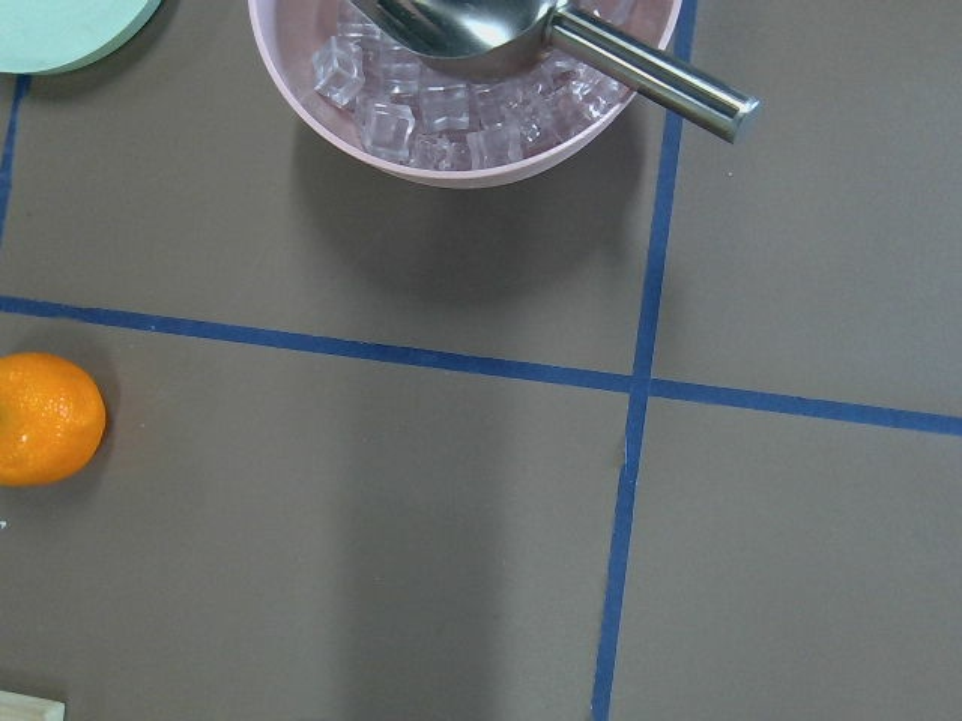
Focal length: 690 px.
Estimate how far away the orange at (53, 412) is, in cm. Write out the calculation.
Physical span: about 7.1 cm
Endpoints: (53, 355), (53, 481)
Span in pixels = 481 - 355 = 126 px
Distance from the camera = focal length * physical span / span in pixels = 690 * 7.1 / 126 = 38.9 cm
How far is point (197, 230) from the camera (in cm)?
41.9
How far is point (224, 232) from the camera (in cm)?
41.7
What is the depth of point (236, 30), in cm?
42.5
